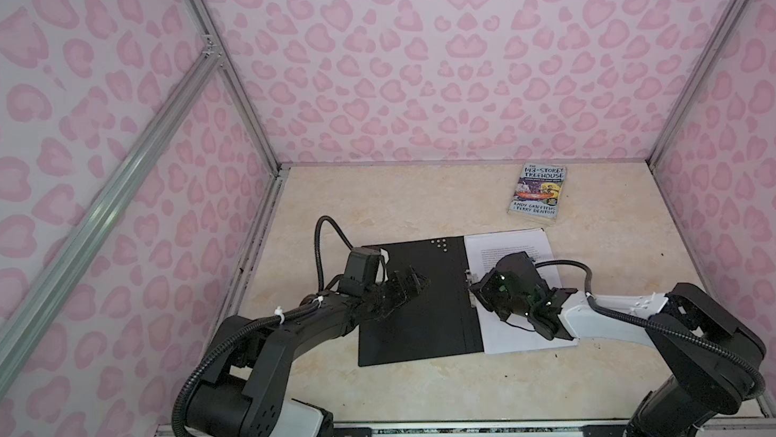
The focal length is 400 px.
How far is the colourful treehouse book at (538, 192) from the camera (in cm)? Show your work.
Edges: (514, 186), (563, 197)
Real size ~ 13.9 cm
Size in pixels = sqrt((563 - 514)**2 + (197 - 186)**2) = 50 px
Distance from the camera = focal length * real size / size in pixels = 400 * 13.9 / 50 = 111.2 cm
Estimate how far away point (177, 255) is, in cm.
85.1
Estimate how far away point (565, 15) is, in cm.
93.2
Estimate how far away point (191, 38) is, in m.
0.892
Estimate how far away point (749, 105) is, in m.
0.897
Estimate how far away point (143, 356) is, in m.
0.745
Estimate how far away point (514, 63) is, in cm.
102.1
